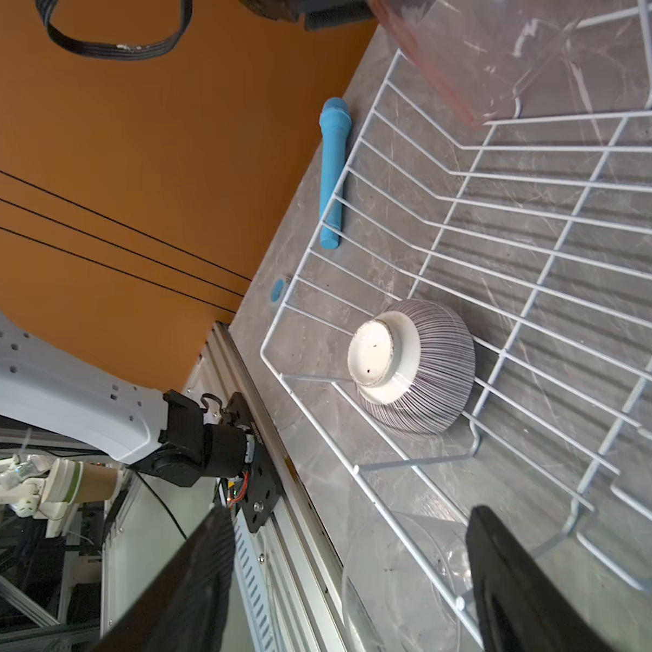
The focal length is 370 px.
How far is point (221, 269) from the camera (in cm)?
69.5
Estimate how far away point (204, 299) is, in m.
0.707
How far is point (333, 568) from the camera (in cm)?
36.7
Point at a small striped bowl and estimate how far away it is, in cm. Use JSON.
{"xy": [409, 354], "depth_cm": 27.0}
